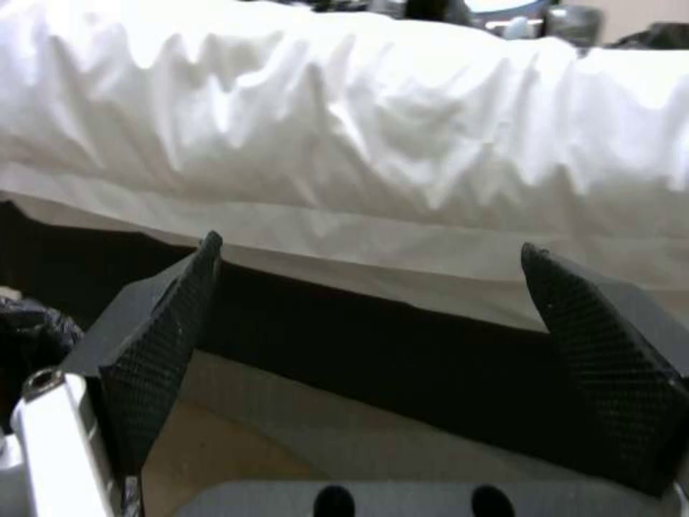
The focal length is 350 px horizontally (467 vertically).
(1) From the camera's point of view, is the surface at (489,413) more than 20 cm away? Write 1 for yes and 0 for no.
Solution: 1
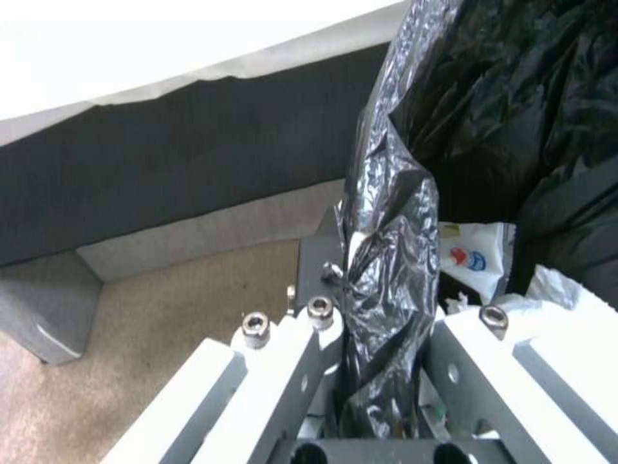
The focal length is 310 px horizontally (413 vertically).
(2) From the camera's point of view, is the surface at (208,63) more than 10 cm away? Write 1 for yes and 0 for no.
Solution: 1
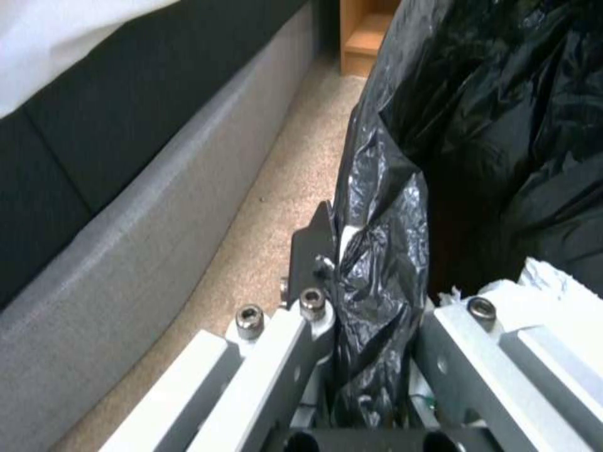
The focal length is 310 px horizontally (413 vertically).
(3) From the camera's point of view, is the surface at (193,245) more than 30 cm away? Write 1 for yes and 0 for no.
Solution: 1
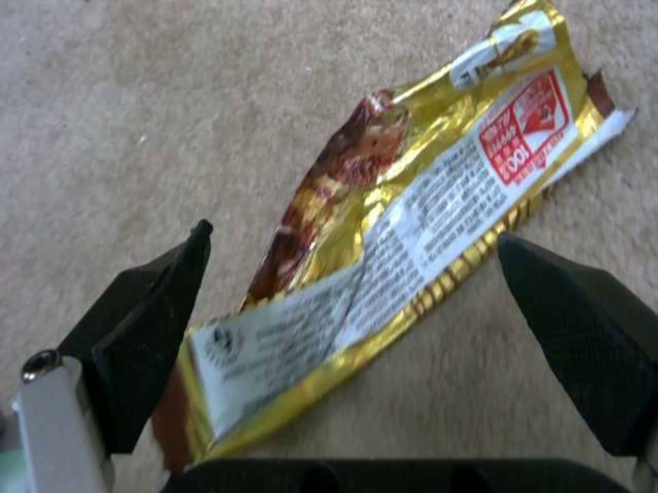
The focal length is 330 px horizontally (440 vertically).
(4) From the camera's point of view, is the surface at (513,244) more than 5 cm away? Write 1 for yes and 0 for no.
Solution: 1
